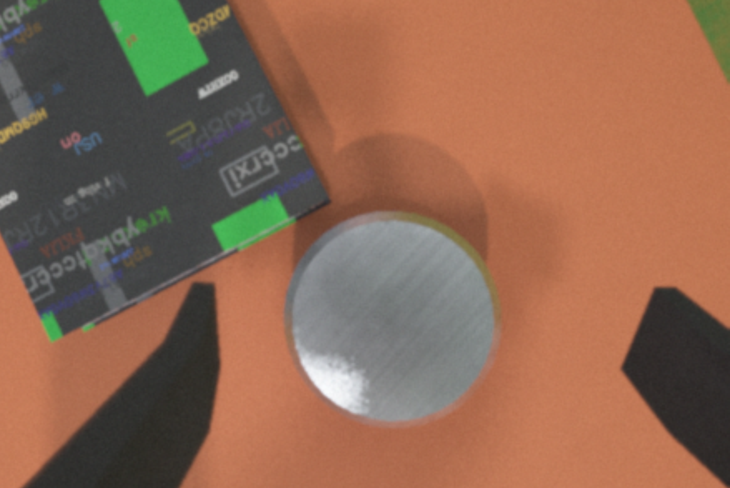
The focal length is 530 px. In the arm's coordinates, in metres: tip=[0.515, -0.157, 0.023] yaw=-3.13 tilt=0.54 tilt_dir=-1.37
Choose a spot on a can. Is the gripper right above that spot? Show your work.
Can: at (393, 318)
Where the gripper would land: (392, 288)
Error right in the image ≈ 0.000 m
Error up in the image ≈ -0.012 m
Image right, in the arm's axes = (cos(yaw), sin(yaw)) = (cos(-3.13), sin(-3.13)) = (-1.000, -0.012)
Image up, in the arm's axes = (-sin(yaw), cos(yaw)) = (0.012, -1.000)
Move = error right · image right + error up · image up = 0.000 · (-1.000, -0.012) + (-0.012) · (0.012, -1.000) = (0.000, 0.012) m
Target = tip + move = (0.515, -0.157) + (0.000, 0.012) = (0.515, -0.145) m
Distance to move = √(0.000² + 0.012²) = 0.012 m
Lined up (within 0.02 m)? 0.012 < 0.02, so yes
